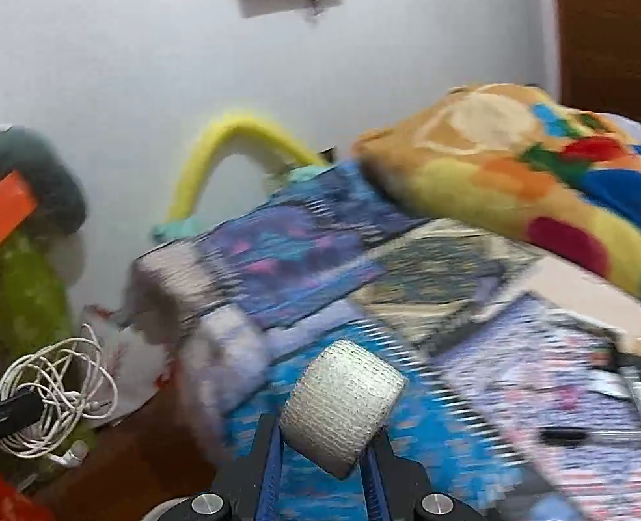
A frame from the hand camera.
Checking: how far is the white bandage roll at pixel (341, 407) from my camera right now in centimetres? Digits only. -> 9.7
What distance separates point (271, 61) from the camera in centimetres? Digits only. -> 125.0
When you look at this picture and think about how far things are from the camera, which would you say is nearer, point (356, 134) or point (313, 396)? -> point (313, 396)
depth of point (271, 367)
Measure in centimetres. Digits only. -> 41.1
